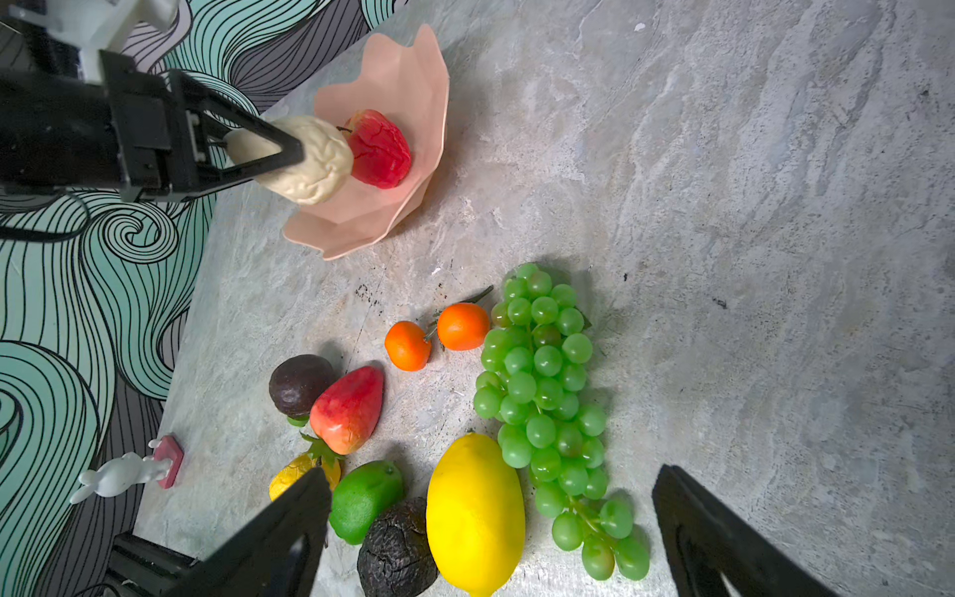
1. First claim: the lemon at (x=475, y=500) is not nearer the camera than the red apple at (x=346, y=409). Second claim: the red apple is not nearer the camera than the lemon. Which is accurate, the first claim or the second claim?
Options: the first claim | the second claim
the second claim
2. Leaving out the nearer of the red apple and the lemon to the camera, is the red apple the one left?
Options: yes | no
yes
